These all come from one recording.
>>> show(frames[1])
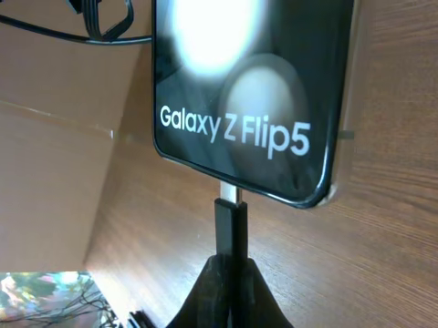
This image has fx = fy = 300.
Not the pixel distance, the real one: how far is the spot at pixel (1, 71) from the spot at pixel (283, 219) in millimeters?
About 697 millimetres.
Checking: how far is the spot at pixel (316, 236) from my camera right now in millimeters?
327 millimetres or so.
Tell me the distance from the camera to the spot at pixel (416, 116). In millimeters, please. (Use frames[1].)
Estimated at 272 millimetres.
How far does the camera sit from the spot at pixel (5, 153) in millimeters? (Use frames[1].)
Approximately 707 millimetres.
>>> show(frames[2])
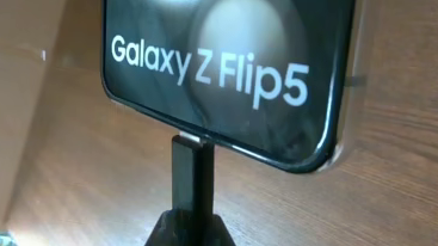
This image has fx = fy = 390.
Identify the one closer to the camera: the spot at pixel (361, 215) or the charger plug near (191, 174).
the charger plug near (191, 174)
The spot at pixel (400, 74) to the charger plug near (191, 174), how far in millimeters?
They're about 263 millimetres apart.
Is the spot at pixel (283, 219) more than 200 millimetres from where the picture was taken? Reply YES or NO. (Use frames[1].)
YES
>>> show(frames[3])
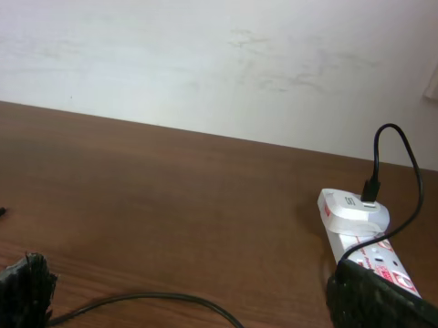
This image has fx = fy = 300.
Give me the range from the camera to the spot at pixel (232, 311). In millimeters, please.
About 279 millimetres from the camera.
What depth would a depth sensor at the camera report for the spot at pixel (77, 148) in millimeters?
About 497 millimetres from the camera.
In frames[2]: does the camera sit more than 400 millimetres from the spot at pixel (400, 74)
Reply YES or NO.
NO
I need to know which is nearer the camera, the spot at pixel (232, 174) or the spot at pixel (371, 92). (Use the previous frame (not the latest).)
Closer: the spot at pixel (371, 92)
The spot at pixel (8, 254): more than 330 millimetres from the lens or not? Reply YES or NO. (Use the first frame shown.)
YES
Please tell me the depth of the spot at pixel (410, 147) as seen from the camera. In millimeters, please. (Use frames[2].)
Approximately 296 millimetres.
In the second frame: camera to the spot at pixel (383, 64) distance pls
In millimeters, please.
Looks like 318 millimetres.
